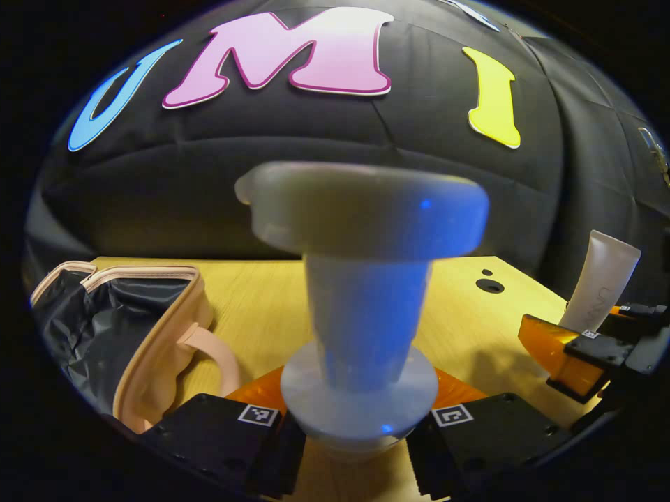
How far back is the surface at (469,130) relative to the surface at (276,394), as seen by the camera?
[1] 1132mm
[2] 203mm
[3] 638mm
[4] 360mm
[2]
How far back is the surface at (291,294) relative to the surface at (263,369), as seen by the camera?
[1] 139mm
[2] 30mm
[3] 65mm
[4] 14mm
[1]
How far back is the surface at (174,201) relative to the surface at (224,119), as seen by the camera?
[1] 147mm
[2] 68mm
[2]
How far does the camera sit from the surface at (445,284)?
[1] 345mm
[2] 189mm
[1]
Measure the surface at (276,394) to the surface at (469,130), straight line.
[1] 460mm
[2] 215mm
[1]
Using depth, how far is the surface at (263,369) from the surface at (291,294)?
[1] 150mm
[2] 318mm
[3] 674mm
[1]
